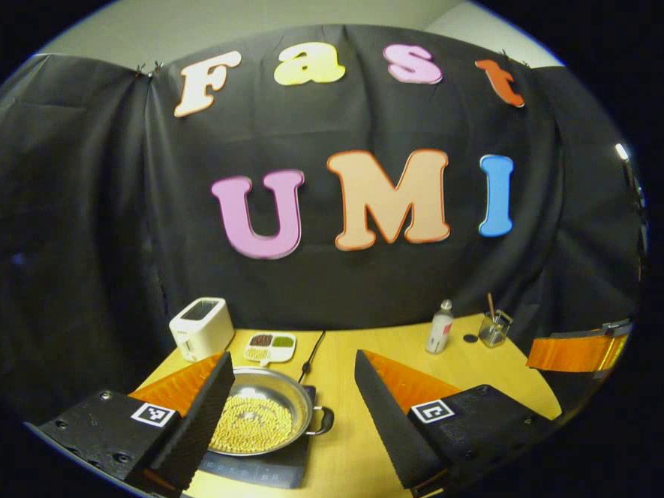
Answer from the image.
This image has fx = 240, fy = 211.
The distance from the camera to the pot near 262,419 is thirty-five centimetres.
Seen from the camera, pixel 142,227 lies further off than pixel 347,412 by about twenty-three centimetres.
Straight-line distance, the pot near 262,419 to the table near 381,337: forty-six centimetres.
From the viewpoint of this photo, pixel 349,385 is fifty-one centimetres away.
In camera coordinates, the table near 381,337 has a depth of seventy-one centimetres.
